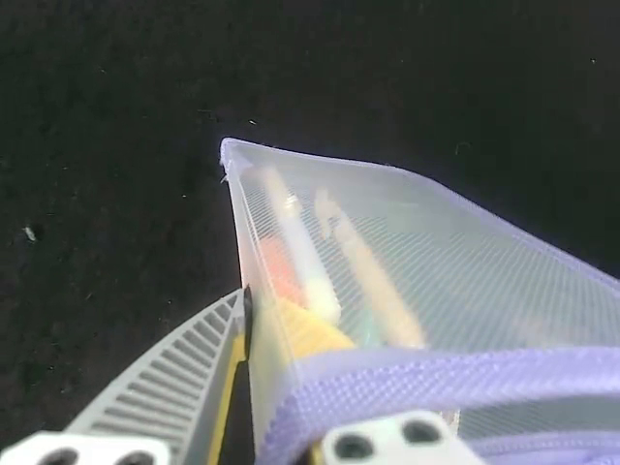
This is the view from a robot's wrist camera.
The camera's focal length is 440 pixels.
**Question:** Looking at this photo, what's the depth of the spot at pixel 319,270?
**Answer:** 19 cm

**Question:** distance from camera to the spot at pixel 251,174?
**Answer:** 24 cm

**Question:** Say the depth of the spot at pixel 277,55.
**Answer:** 26 cm

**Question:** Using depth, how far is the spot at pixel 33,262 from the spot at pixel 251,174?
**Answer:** 13 cm

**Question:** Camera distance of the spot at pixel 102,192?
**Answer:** 25 cm

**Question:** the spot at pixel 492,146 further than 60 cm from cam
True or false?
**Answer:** False

